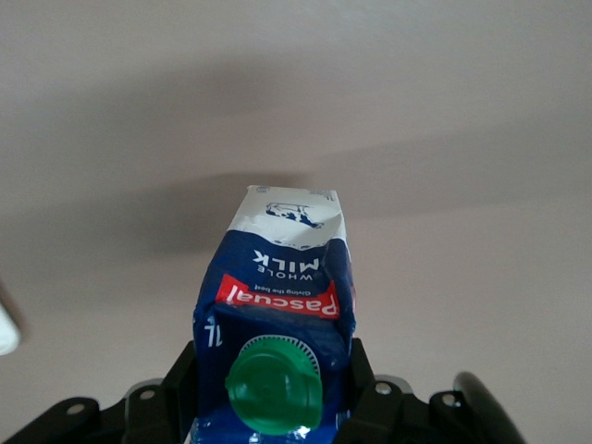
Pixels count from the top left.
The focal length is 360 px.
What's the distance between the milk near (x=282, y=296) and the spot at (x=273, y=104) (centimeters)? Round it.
24 centimetres

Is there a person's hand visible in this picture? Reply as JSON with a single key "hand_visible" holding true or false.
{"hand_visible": false}

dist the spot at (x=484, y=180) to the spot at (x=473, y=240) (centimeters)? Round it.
8 centimetres

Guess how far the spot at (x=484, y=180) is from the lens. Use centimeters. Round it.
40 centimetres

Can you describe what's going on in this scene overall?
A blue and white Pascual whole milk carton with a green cap appears between the black fingers of a gripper, with its printing upside down in the view. Behind it is a plain, pale grey surface with soft shadows across it. Part of a white object peeks in at the left edge.

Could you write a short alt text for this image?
A blue and white milk carton, upside down in the view, sits between black gripper fingers against a plain pale background.

